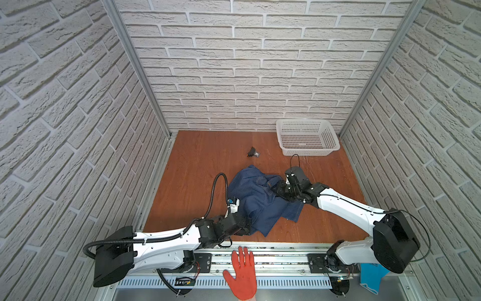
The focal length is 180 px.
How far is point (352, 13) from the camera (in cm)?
75.5
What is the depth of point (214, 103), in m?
1.103
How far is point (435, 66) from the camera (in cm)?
65.3
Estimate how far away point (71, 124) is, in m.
0.561
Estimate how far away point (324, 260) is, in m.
0.760
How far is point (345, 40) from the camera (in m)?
0.835
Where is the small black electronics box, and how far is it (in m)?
(180, 280), 0.737 m
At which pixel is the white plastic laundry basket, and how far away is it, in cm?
(315, 137), 123.3 cm
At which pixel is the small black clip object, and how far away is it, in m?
(252, 152), 1.119 m
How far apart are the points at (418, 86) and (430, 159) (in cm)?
29.0
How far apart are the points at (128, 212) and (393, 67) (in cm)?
142.5
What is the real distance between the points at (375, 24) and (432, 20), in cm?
18.4
